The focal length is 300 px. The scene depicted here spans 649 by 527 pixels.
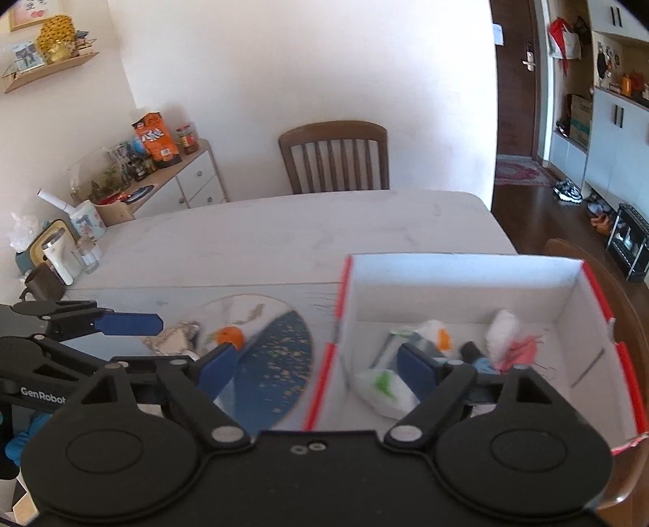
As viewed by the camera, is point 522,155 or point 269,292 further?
point 522,155

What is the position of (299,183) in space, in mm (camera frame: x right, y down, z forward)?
(-84, -390, 1233)

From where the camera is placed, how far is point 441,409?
64 millimetres

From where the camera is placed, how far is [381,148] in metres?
1.018

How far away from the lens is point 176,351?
33.6 cm

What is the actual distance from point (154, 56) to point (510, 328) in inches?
59.30

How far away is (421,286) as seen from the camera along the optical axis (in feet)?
1.009

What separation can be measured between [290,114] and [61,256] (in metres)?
0.956

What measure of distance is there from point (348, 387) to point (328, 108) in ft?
3.505

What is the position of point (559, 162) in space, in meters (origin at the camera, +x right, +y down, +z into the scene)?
(2.139, -1.013, 1.913)

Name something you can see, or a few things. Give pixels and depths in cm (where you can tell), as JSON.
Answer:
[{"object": "small dark bottle", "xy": [472, 352], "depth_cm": 27.9}, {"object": "pink binder clip", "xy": [521, 350], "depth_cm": 25.5}, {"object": "white wad", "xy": [503, 326], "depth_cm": 28.0}, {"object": "crumpled wrapper", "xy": [170, 338], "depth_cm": 34.8}, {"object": "mug", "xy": [42, 281]}]

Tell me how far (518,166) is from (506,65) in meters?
0.954

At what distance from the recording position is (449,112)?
96.4 cm

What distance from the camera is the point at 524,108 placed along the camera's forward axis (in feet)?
6.492

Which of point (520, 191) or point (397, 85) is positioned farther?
point (520, 191)

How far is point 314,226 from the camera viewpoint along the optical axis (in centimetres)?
54.6

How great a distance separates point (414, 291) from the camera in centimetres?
31.4

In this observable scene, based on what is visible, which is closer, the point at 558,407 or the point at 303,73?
the point at 558,407
